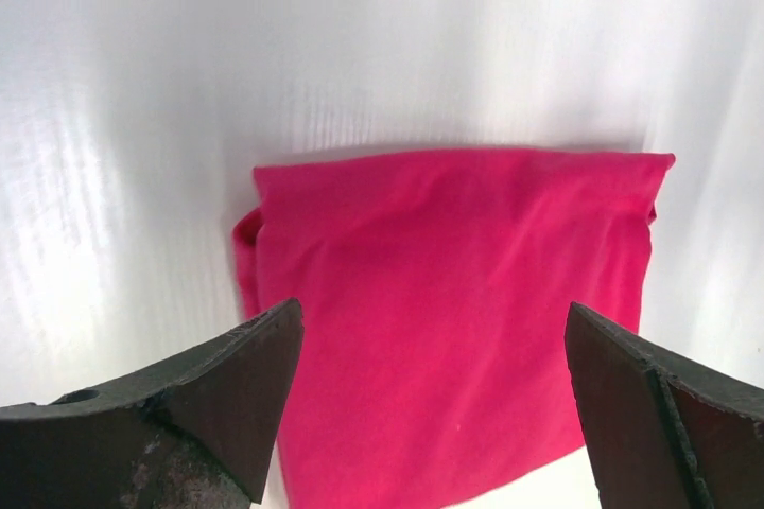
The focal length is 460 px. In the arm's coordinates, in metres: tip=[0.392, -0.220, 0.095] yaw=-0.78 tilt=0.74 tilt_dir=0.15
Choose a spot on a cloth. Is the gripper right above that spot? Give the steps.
Cloth: pixel (435, 248)
Going straight down, the gripper lands at: (355, 252)
Gap right in the image ~ 0.044 m
Gap up in the image ~ -0.006 m
Image right, in the arm's axes = (cos(yaw), sin(yaw)) = (cos(-0.78), sin(-0.78)) = (0.711, -0.703)
Image up, in the arm's axes = (-sin(yaw), cos(yaw)) = (0.703, 0.711)
Move = gap right * image right + gap up * image up = 0.044 * (0.711, -0.703) + (-0.006) * (0.703, 0.711) = (0.027, -0.035) m
Target = tip + move = (0.392, -0.220) + (0.027, -0.035) = (0.419, -0.255) m
Distance to move = sqrt(0.027**2 + (-0.035)**2) = 0.044 m
Lined up (within 0.02 m)? 0.044 >= 0.02, so no
